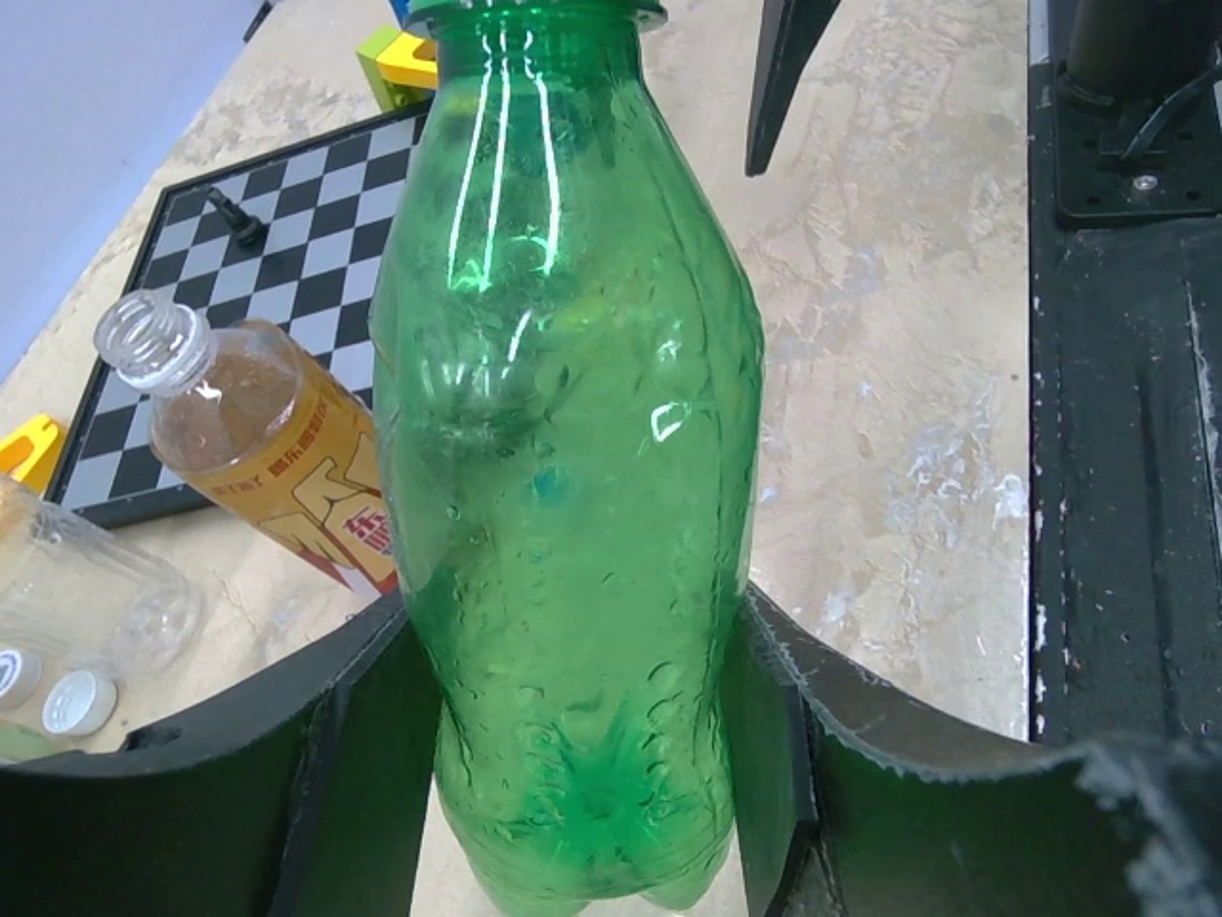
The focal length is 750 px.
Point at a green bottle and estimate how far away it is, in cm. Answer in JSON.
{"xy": [569, 339], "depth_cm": 8.4}
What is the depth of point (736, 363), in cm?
9.4
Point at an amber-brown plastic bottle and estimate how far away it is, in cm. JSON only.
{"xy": [252, 421], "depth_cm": 24.9}
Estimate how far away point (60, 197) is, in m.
0.624
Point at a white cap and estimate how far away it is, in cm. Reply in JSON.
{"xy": [79, 707], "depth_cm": 37.4}
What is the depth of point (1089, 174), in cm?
36.7
